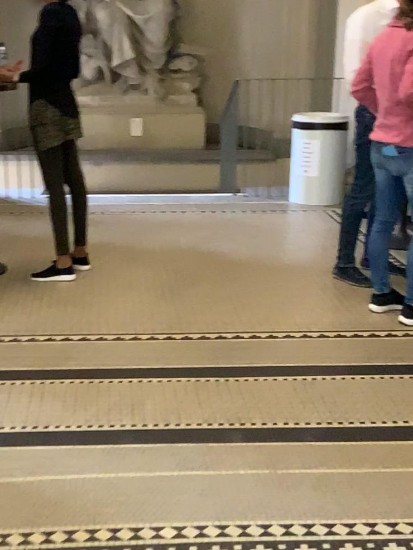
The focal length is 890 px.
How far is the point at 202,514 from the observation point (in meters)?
2.66

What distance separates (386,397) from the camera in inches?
139

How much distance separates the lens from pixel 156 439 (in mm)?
3137

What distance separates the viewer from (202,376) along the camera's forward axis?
12.2ft

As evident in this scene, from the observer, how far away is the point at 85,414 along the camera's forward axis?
11.0 ft

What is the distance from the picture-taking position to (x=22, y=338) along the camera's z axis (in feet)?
13.5

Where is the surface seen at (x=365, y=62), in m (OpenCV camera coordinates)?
(0.77, -1.03, 4.33)

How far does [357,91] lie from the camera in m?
4.44

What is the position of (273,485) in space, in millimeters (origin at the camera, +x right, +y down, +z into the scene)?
(208, 657, 2833)

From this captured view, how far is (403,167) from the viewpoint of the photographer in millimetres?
4370

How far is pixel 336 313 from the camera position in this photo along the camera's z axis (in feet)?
14.9
